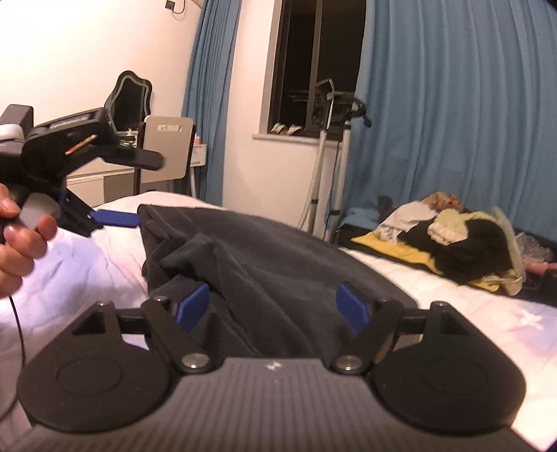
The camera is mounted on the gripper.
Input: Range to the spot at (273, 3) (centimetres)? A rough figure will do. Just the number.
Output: 144
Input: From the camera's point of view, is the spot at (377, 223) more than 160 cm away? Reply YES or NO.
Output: NO
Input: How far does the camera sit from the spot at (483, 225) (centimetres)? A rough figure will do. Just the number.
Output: 82
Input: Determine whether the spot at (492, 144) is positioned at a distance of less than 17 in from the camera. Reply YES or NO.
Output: NO
